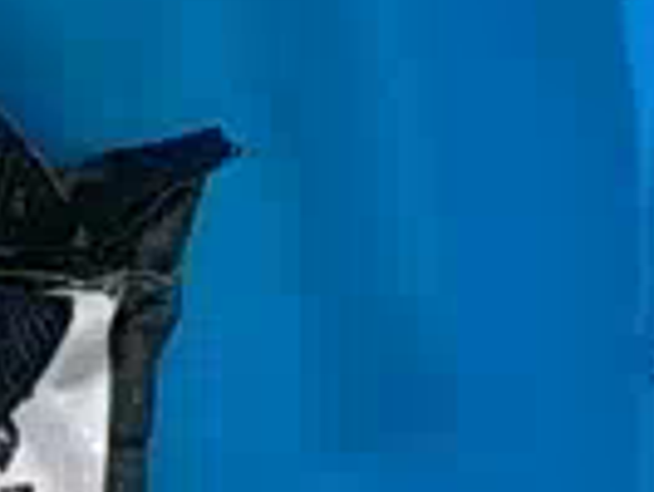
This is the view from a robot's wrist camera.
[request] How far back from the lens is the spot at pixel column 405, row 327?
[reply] 285 millimeters
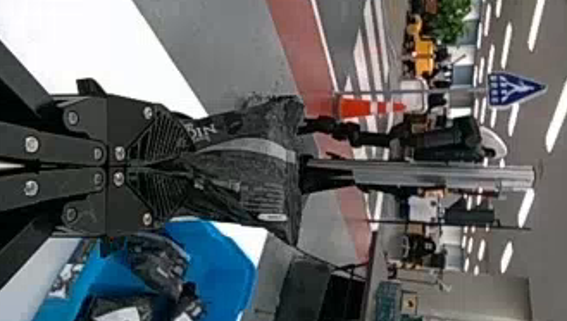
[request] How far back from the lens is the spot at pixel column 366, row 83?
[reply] 5470 millimeters
